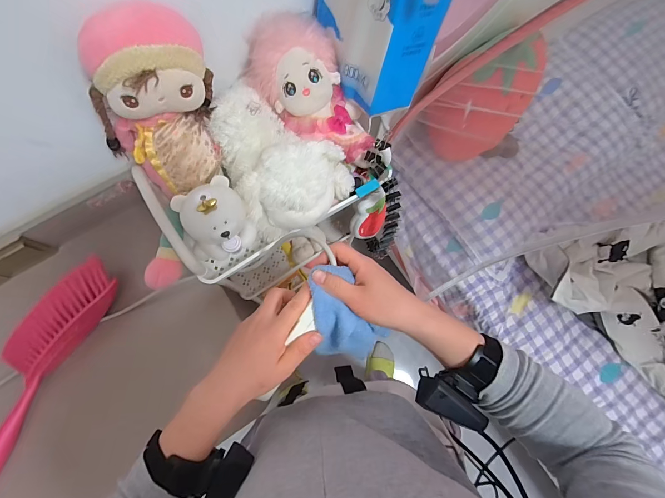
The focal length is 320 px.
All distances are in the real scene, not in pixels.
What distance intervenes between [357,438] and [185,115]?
0.460 meters

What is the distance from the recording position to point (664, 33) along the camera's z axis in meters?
0.989

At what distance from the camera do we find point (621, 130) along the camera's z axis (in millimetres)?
919

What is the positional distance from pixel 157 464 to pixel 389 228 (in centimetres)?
48.6

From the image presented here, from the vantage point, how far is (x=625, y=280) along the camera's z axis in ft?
2.682

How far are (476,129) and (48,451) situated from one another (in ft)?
3.514

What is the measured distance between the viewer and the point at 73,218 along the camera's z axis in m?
0.558

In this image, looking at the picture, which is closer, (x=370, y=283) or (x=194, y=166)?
(x=370, y=283)

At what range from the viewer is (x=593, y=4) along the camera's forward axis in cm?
96.3

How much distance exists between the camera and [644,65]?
96.3 cm

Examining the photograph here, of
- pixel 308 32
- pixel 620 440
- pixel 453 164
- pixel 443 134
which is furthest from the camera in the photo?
pixel 453 164

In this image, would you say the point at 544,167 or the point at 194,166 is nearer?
the point at 194,166

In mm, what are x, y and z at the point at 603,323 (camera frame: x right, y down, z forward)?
(686, 188, 813)

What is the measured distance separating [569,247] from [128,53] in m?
0.981

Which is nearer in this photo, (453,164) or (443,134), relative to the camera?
(443,134)

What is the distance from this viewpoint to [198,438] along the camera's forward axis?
311mm

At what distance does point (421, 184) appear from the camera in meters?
0.889

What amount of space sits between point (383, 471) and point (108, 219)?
62.1 cm

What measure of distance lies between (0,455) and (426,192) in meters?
0.977

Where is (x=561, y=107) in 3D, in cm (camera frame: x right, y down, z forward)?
(66.1, -40.8, 92.5)

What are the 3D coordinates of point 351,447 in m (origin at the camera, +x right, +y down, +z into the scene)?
(0.017, 0.178, 0.287)

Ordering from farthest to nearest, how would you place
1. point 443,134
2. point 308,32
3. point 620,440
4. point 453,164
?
point 453,164, point 443,134, point 308,32, point 620,440

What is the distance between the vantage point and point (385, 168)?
52.3 centimetres
